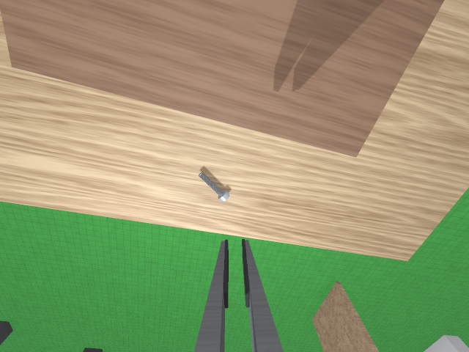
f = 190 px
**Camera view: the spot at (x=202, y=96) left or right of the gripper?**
Left

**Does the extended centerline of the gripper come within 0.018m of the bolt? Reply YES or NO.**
NO

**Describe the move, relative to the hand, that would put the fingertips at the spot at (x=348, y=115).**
Right by 0.138m, up by 0.071m, forward by 0.131m

